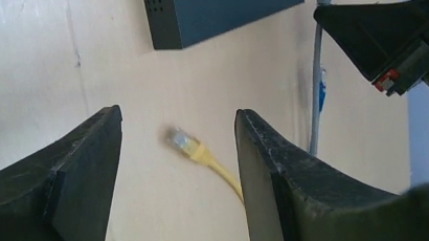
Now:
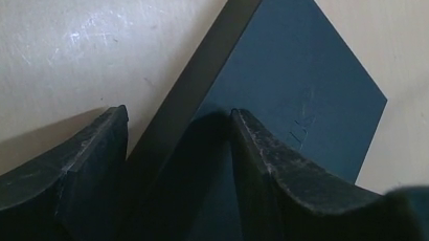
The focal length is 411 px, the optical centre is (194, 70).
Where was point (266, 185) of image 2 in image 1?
on the gripper
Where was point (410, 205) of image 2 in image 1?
on the gripper
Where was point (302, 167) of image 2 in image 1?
on the gripper
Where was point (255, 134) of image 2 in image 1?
on the gripper
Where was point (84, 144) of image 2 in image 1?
on the gripper
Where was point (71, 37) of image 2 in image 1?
out of view
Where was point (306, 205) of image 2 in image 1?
on the gripper
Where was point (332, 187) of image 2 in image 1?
on the gripper
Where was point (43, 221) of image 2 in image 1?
on the gripper
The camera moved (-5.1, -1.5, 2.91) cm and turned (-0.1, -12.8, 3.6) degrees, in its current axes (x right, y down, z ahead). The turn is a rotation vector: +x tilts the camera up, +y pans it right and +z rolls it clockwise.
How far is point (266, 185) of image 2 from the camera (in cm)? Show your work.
Match in image 1: it moves with the camera, so can't triangulate
Depth ≈ 8.2 cm
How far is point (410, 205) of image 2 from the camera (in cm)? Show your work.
Match in image 1: it moves with the camera, so can't triangulate
Depth ≈ 3.4 cm
